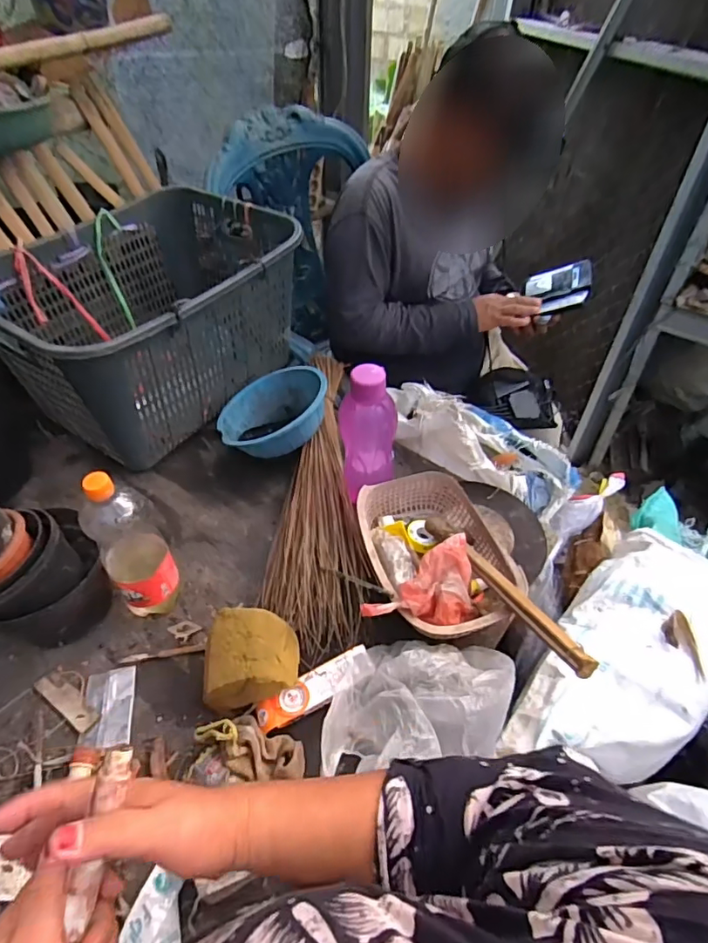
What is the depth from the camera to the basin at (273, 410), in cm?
100.9
